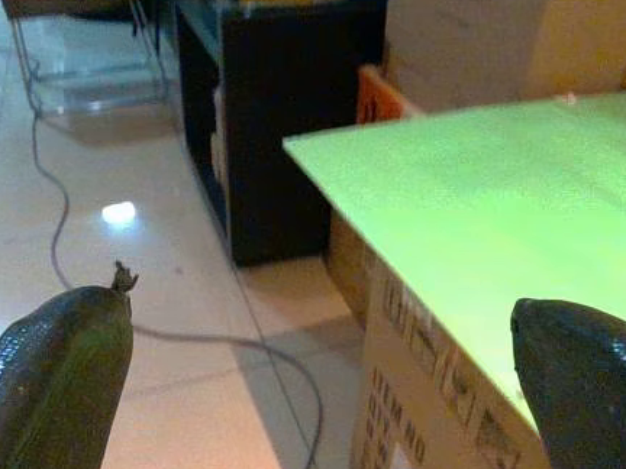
More than 20 centimetres between the camera and the point at 620,261?
Yes.
For this photo, is the point at 9,387 or the point at 616,199 closer to the camera?
The point at 9,387.
Measure how far the point at 263,332 and the point at 600,151 are from each other. Round it.
67 centimetres.
In terms of distance from the camera, by what margin does the point at 263,332 exceed the point at 510,41? Round it.
39 centimetres.
What's the range from the camera to the point at 600,151? Round it.
57 centimetres.
For this image, determine the depth of the point at 494,291. Round it.
39 centimetres.
